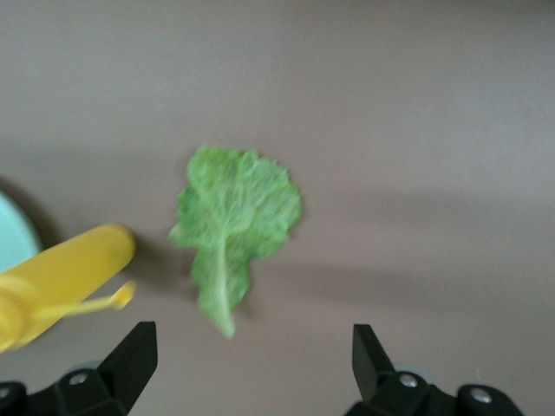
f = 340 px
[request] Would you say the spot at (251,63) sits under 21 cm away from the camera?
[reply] Nope
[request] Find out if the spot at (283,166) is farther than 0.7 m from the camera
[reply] Nope
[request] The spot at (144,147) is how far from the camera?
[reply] Roughly 31.8 cm from the viewpoint.
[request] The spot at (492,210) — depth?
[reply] Looks like 31.8 cm.
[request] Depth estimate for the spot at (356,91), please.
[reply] It's about 30.1 cm away.
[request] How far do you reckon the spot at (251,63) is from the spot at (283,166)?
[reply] Somewhere around 9.6 cm.
